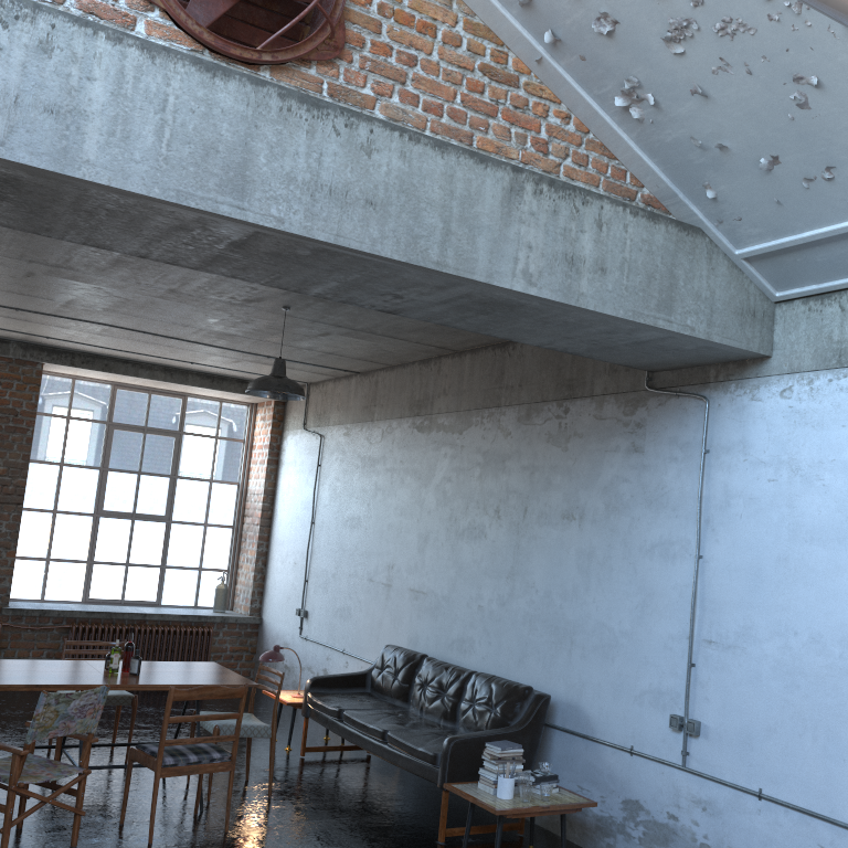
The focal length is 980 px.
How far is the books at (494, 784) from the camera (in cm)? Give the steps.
Opposite edges: (479, 779), (514, 782)
Physical size ≈ 23.9 cm
Apparent size = sqrt((514 - 479)^2 + (782 - 779)^2) = 35 px
Distance from the camera = focal length * physical size / apparent size = 980 * 23.9 / 35 = 669.2 cm
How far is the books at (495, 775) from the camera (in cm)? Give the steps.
Opposite edges: (478, 770), (514, 777)
Physical size ≈ 24.5 cm
Apparent size = sqrt((514 - 478)^2 + (777 - 770)^2) = 37 px
Distance from the camera = focal length * physical size / apparent size = 980 * 24.5 / 37 = 648.9 cm
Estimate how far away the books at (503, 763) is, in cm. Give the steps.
Opposite edges: (483, 764), (523, 763)
Physical size ≈ 27.0 cm
Apparent size = sqrt((523 - 483)^2 + (764 - 763)^2) = 40 px
Distance from the camera = focal length * physical size / apparent size = 980 * 27.0 / 40 = 661.5 cm
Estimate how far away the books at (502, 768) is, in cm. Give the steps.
Opposite edges: (482, 766), (523, 769)
Physical size ≈ 27.9 cm
Apparent size = sqrt((523 - 482)^2 + (769 - 766)^2) = 41 px
Distance from the camera = focal length * physical size / apparent size = 980 * 27.9 / 41 = 666.9 cm
